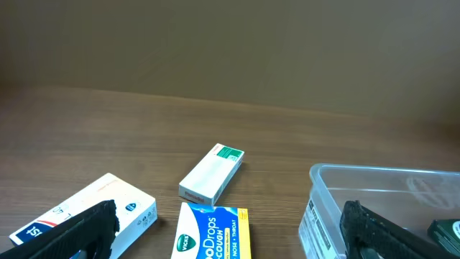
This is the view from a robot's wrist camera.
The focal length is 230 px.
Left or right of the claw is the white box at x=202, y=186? left
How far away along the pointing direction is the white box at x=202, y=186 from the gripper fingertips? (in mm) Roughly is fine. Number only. 171
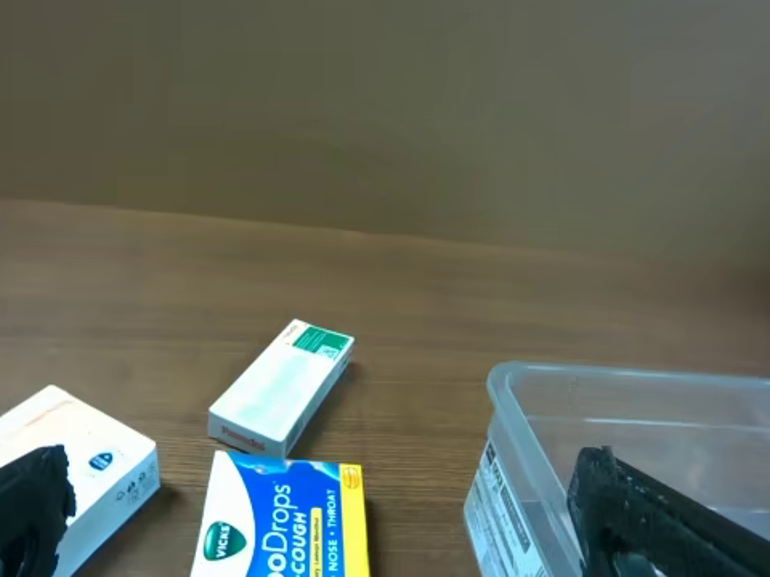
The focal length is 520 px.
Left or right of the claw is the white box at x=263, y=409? left
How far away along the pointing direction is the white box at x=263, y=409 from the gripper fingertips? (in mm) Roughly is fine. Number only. 176
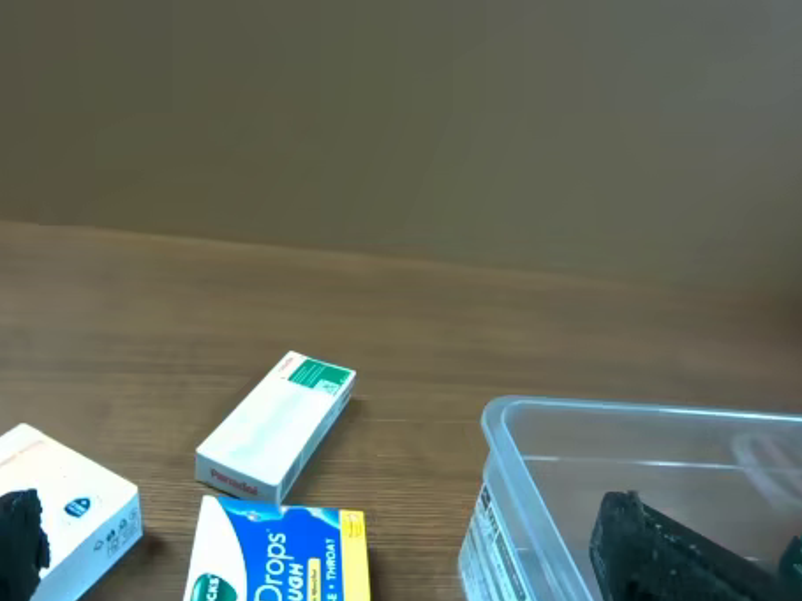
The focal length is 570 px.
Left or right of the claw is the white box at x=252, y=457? left
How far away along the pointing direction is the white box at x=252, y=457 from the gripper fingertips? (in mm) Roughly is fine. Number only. 171
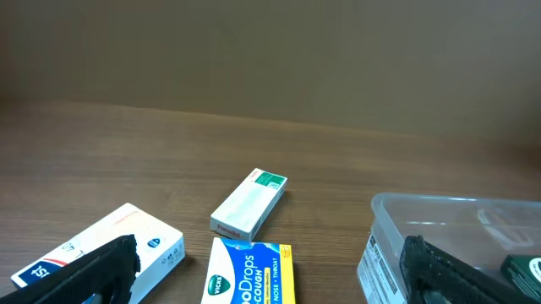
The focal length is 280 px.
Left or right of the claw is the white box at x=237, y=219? left
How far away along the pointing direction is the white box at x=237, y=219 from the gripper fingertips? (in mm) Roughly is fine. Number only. 171
